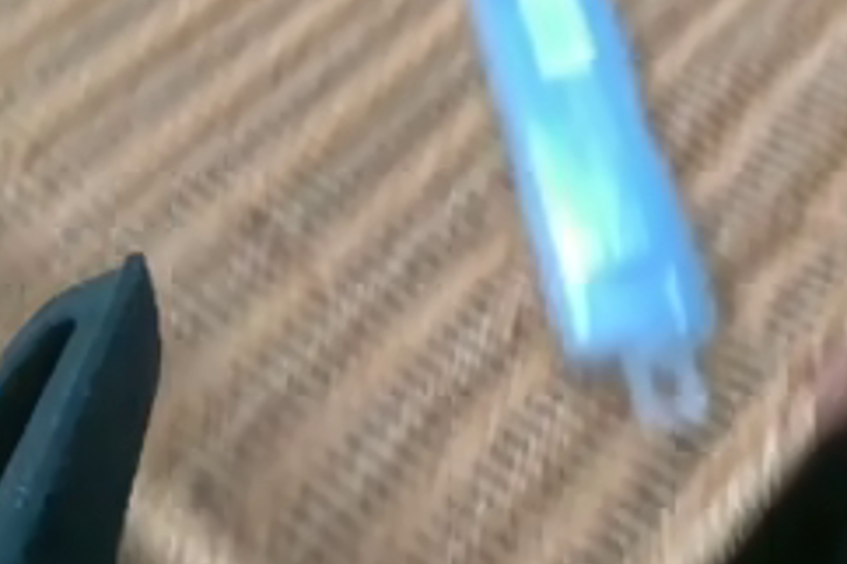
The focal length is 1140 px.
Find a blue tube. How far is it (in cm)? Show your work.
Position in the image: (586, 162)
Edge pixels: (521, 208), (666, 167)
Apparent size = √((666 − 521)² + (208 − 167)²) = 151 px
Physical size ≈ 3.6 cm
Distance from the camera = focal length × physical size ÷ apparent size = 1140 × 3.6 ÷ 151 = 27.2 cm
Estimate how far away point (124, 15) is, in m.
0.312
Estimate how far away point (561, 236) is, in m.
0.265
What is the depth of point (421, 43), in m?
0.310
